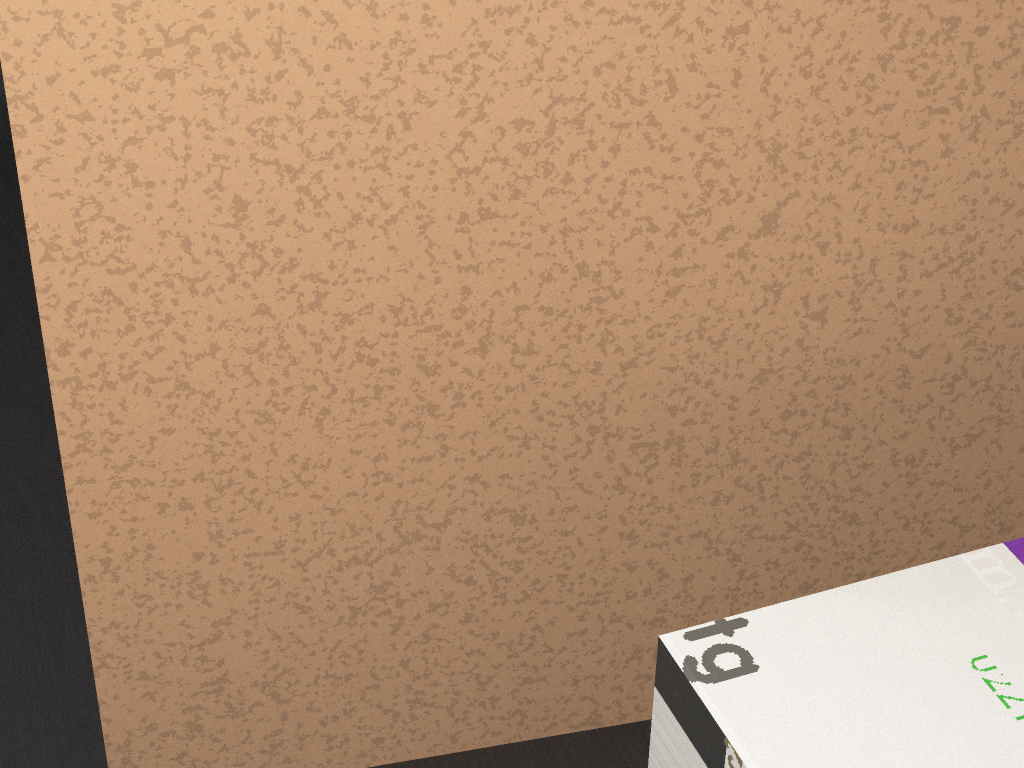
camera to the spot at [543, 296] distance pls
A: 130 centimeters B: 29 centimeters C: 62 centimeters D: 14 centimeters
B
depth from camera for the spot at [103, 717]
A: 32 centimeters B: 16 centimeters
A
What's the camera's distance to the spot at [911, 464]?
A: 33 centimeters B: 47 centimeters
A
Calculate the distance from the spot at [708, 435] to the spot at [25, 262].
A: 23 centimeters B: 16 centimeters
A
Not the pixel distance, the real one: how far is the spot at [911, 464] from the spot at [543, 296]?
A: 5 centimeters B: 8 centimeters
B
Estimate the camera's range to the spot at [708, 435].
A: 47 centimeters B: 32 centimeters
B
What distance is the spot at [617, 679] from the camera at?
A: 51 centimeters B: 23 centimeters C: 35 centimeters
C
